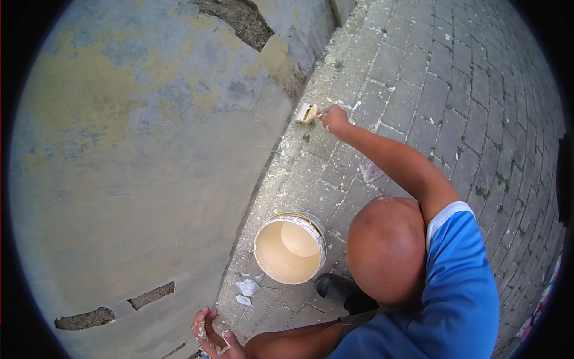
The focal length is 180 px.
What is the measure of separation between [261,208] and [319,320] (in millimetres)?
552

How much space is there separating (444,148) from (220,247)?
2.813ft

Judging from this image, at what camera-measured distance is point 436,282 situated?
124mm

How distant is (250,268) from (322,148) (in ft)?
1.858

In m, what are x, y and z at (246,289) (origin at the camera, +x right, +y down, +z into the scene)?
(-0.200, 0.501, 0.716)

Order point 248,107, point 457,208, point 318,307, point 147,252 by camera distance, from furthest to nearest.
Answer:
point 318,307
point 248,107
point 147,252
point 457,208

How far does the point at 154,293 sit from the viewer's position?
1.131 ft

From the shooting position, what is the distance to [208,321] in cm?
24.5

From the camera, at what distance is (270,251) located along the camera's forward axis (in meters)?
0.573

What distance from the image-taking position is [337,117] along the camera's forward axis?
42.6cm

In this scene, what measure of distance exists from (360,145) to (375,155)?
0.047m

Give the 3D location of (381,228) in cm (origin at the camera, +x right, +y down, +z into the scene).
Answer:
(10.1, 5.4, 18.2)

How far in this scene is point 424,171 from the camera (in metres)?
0.235

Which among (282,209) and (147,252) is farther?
(282,209)

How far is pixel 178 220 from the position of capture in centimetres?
37.4

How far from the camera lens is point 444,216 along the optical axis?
15.6cm

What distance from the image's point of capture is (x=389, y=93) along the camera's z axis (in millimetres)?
526

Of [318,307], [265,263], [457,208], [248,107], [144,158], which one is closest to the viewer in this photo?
[457,208]

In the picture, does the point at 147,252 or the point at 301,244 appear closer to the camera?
the point at 147,252

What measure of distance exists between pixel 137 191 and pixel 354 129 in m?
0.457

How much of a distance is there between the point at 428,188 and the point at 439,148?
1.297ft

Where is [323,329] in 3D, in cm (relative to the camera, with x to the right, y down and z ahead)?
(7.9, 36.4, 33.3)
